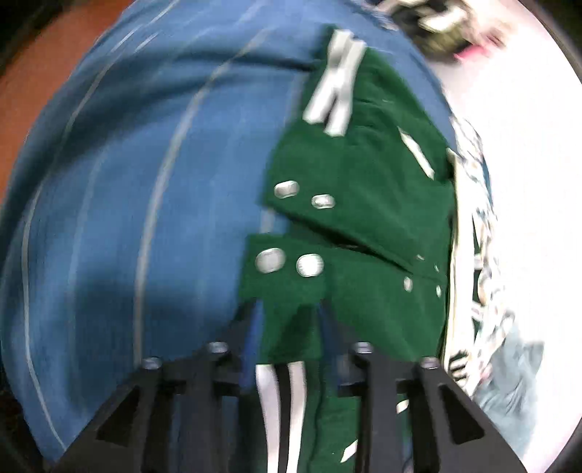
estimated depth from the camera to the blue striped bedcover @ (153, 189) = 110 mm
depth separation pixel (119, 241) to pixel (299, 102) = 71 mm
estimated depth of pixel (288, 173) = 155 mm
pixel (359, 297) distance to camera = 167 mm
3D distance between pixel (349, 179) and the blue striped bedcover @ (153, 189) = 147 mm
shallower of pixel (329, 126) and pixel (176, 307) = pixel (176, 307)
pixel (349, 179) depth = 178 mm
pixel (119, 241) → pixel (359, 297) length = 167 mm
